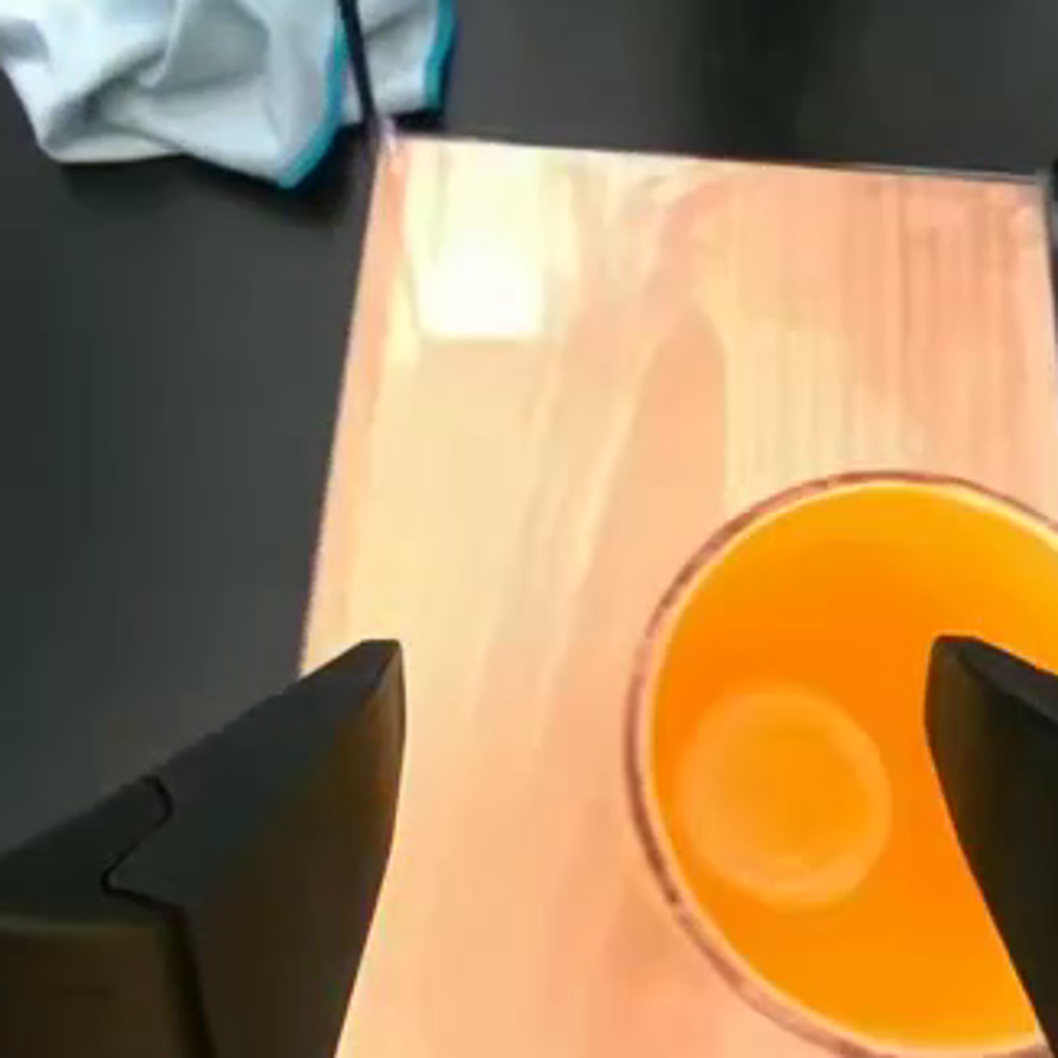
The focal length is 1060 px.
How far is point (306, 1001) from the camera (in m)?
0.079
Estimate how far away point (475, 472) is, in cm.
28.6
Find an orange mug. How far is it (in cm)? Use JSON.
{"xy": [874, 563], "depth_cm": 19.5}
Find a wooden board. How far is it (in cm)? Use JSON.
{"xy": [666, 335], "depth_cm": 30.3}
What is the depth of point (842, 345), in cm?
30.5
